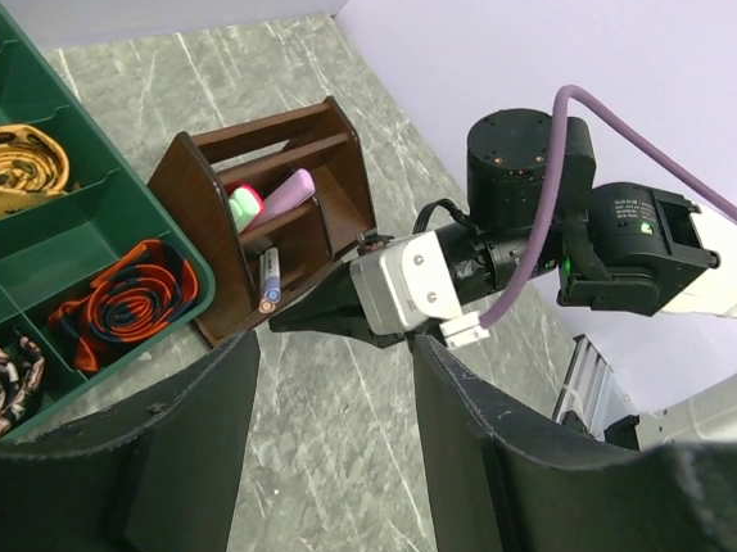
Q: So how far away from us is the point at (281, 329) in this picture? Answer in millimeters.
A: 383
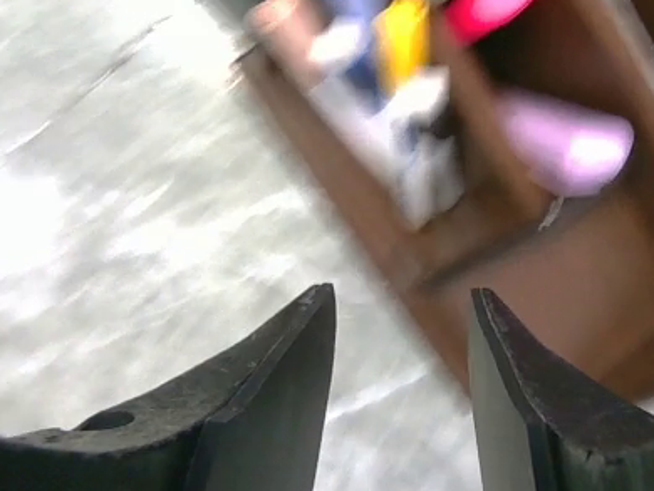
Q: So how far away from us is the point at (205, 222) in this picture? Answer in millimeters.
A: 315
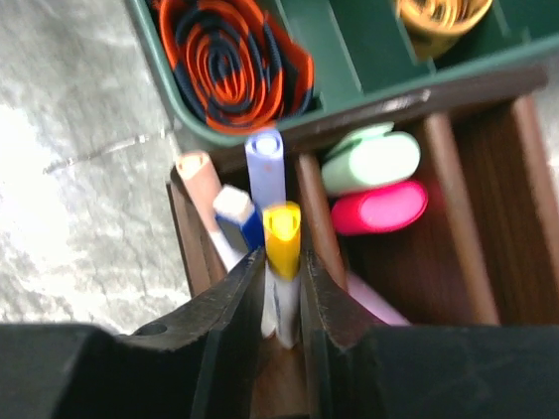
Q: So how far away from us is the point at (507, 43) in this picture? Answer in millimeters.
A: 208
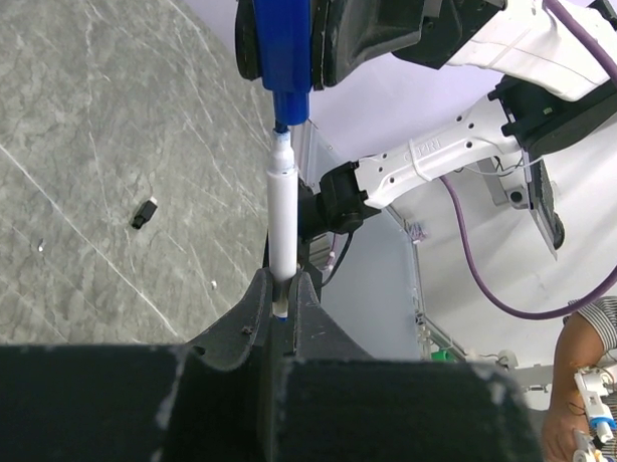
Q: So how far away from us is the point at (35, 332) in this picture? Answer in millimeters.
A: 298
